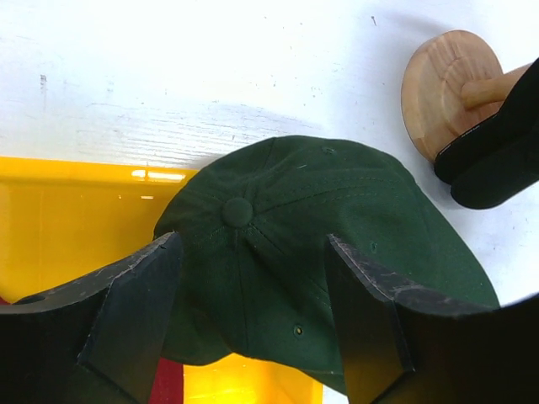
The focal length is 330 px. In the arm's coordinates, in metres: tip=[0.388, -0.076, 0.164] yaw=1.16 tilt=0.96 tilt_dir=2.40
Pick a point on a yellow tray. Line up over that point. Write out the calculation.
Yellow tray: pixel (73, 218)
Going straight down, the gripper lands at: (246, 241)
Error right in the picture: about -0.085 m
Error up in the picture: about 0.007 m
Picture right, in the arm's axes = (cos(yaw), sin(yaw)) = (cos(1.16), sin(1.16)) = (0.399, 0.917)
Picture up, in the arm's axes = (-sin(yaw), cos(yaw)) = (-0.917, 0.399)
Move = error right * picture right + error up * picture up = -0.085 * (0.399, 0.917) + 0.007 * (-0.917, 0.399) = (-0.040, -0.075) m
Goal = tip + move = (0.388, -0.076) + (-0.040, -0.075) = (0.348, -0.151) m
Length of the move = sqrt((-0.040)^2 + (-0.075)^2) = 0.085 m
Lined up to begin with (within 0.02 m)? 0.085 >= 0.02, so no
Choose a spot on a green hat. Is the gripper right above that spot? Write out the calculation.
Green hat: pixel (255, 215)
Going straight down, the gripper lands at: (246, 241)
Error right in the picture: about 0.006 m
Error up in the picture: about 0.012 m
Picture right, in the arm's axes = (cos(yaw), sin(yaw)) = (cos(1.16), sin(1.16)) = (0.399, 0.917)
Picture up, in the arm's axes = (-sin(yaw), cos(yaw)) = (-0.917, 0.399)
Move = error right * picture right + error up * picture up = 0.006 * (0.399, 0.917) + 0.012 * (-0.917, 0.399) = (-0.009, 0.010) m
Goal = tip + move = (0.388, -0.076) + (-0.009, 0.010) = (0.379, -0.066) m
Length of the move = sqrt((-0.009)^2 + 0.010^2) = 0.013 m
Lined up (within 0.02 m)? 0.013 < 0.02, so yes
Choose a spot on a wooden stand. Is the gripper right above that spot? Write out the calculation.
Wooden stand: pixel (456, 84)
Going straight down, the gripper lands at: (246, 241)
Error right in the picture: about 0.285 m
Error up in the picture: about 0.152 m
Picture right, in the arm's axes = (cos(yaw), sin(yaw)) = (cos(1.16), sin(1.16)) = (0.399, 0.917)
Picture up, in the arm's axes = (-sin(yaw), cos(yaw)) = (-0.917, 0.399)
Move = error right * picture right + error up * picture up = 0.285 * (0.399, 0.917) + 0.152 * (-0.917, 0.399) = (-0.026, 0.322) m
Goal = tip + move = (0.388, -0.076) + (-0.026, 0.322) = (0.362, 0.246) m
Length of the move = sqrt((-0.026)^2 + 0.322^2) = 0.323 m
Lined up (within 0.02 m)? 0.323 >= 0.02, so no
